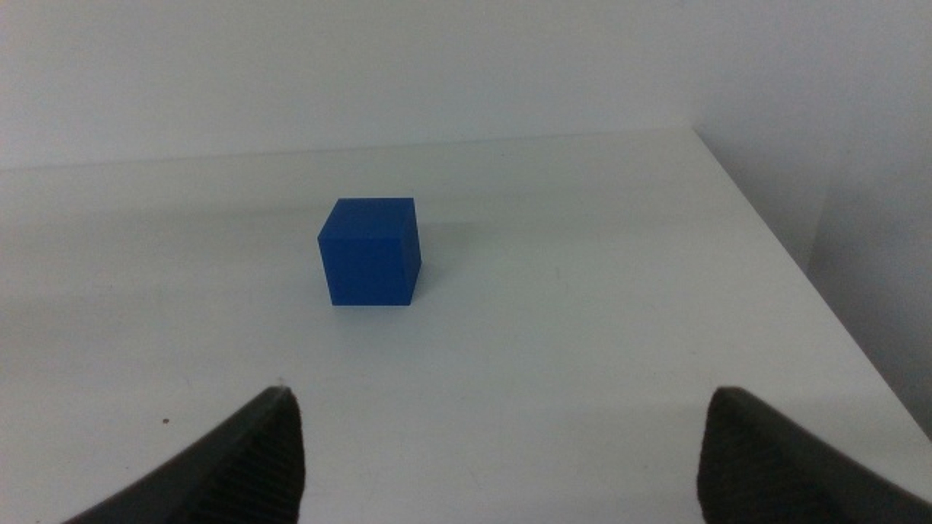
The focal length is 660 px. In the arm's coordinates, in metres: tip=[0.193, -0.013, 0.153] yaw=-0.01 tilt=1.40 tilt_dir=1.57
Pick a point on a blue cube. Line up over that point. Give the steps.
Blue cube: at (370, 253)
Spot straight below the gripper: below the picture
Gap right in the picture ~ -0.069 m
Gap up in the picture ~ 0.253 m
Picture right, in the arm's axes = (cos(yaw), sin(yaw)) = (cos(-0.01), sin(-0.01)) = (1.000, -0.010)
Picture up, in the arm's axes = (-sin(yaw), cos(yaw)) = (0.010, 1.000)
Move = gap right * picture right + gap up * picture up = -0.069 * (1.000, -0.010) + 0.253 * (0.010, 1.000) = (-0.066, 0.254) m
New position = tip + move = (0.193, -0.013) + (-0.066, 0.254) = (0.127, 0.241) m
Distance to move = sqrt((-0.066)**2 + 0.254**2) = 0.262 m
Lined up before the move (within 0.02 m)? 0.262 >= 0.02, so no
